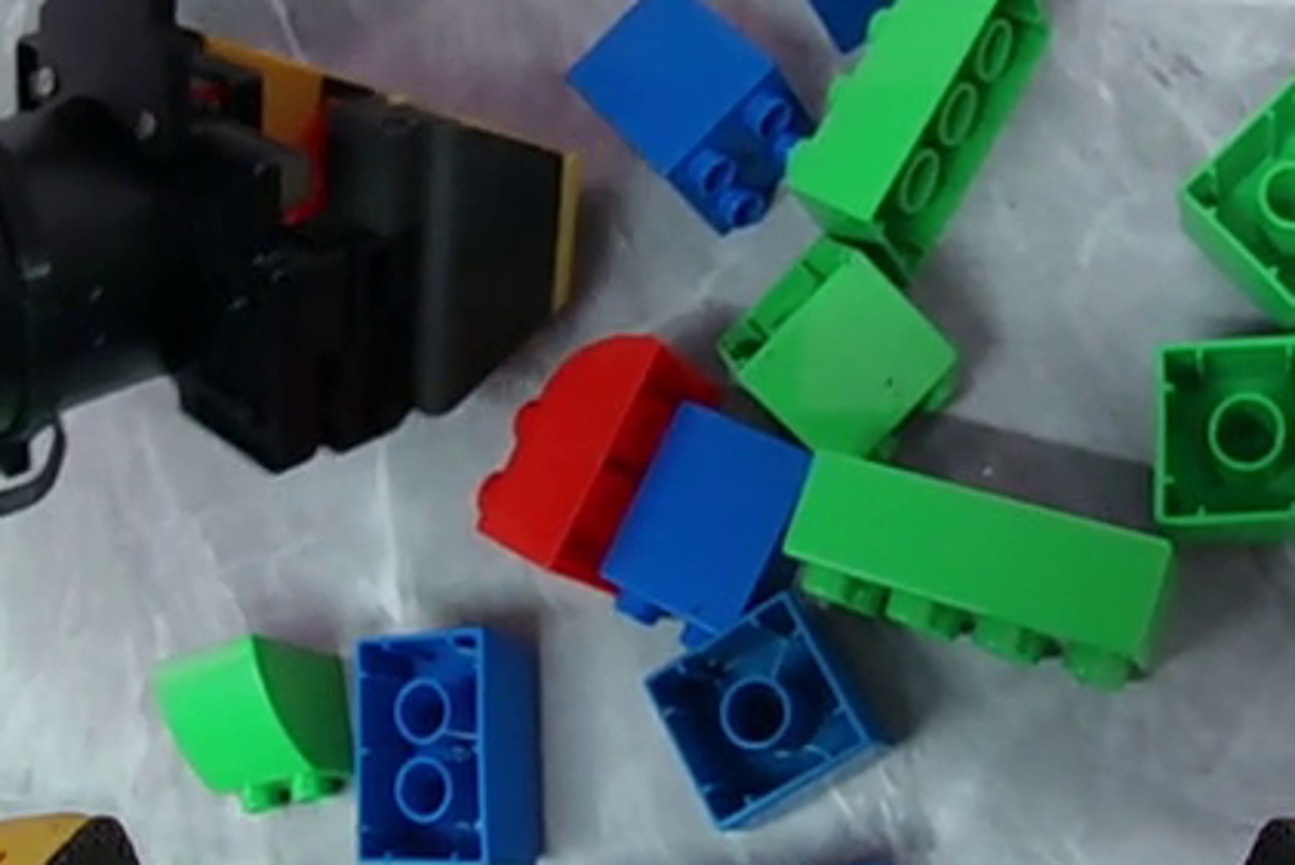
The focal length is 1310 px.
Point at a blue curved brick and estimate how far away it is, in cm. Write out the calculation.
Position in the image: (702, 106)
Endpoints: (619, 20), (780, 181)
Span in pixels = √((780 − 619)² + (181 − 20)²) = 228 px
Actual span ≈ 4.8 cm
Distance from the camera = focal length × actual span / span in pixels = 1310 × 4.8 / 228 = 27.6 cm
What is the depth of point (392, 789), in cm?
24.3
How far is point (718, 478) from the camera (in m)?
0.244
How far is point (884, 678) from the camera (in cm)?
23.0
